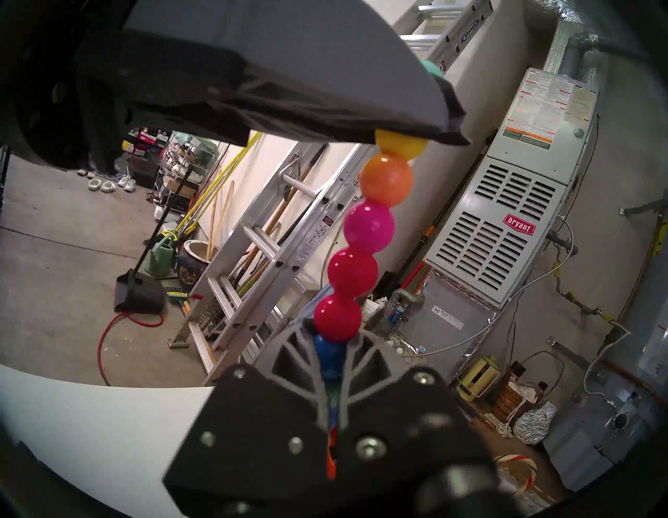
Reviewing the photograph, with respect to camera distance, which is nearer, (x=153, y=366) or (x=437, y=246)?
(x=437, y=246)

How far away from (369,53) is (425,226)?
1.59m

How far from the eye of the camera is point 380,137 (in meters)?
0.09

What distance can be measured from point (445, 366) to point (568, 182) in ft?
2.92

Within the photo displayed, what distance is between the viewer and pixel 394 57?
58 mm

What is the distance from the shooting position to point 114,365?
1.00 metres

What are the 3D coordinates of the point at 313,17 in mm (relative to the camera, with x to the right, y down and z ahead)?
(-3, -50, 47)

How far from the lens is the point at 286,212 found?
1681 mm

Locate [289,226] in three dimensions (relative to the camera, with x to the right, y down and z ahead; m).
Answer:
(-0.255, -0.170, 1.608)

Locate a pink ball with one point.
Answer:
(369, 232)

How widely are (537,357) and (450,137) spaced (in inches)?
63.44

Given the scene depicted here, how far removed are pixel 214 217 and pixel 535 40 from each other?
2.95 m

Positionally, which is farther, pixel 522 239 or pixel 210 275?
pixel 210 275

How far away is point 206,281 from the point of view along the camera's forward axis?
120.2 centimetres

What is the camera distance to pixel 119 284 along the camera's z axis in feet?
4.58

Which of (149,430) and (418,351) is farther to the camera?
(418,351)

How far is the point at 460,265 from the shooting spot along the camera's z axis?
97.4 centimetres

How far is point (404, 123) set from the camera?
0.07 m
